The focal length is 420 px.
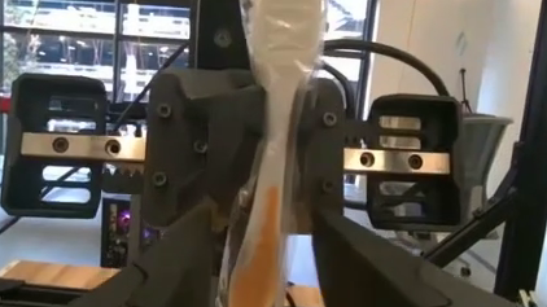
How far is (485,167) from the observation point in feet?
7.743

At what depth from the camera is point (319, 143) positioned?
156mm

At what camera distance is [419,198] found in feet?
0.618

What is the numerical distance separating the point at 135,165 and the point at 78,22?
4431 mm

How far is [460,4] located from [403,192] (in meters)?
4.617

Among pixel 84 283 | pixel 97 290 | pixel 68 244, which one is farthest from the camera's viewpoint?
pixel 68 244

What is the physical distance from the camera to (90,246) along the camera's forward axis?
263.7 centimetres

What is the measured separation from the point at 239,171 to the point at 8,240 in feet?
10.027

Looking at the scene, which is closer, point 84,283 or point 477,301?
point 477,301

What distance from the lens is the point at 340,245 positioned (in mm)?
89

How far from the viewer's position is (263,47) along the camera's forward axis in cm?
10.4

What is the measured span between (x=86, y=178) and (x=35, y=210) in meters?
0.023

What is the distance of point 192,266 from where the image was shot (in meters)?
0.075

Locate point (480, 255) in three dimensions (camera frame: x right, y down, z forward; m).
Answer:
(1.575, 0.788, 3.403)

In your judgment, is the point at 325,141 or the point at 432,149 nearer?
the point at 325,141

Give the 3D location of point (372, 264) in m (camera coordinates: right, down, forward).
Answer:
(0.017, 0.020, 0.076)

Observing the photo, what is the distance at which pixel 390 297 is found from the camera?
7.0 centimetres

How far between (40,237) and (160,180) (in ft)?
9.903

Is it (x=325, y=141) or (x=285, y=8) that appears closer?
(x=285, y=8)

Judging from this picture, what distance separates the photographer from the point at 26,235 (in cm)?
269.9

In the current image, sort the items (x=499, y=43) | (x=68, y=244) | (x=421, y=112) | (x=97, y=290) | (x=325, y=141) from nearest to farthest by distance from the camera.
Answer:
(x=97, y=290), (x=325, y=141), (x=421, y=112), (x=68, y=244), (x=499, y=43)

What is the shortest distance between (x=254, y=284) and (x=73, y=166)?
0.307ft

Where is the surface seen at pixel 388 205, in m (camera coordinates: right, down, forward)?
(0.049, 0.022, 0.188)
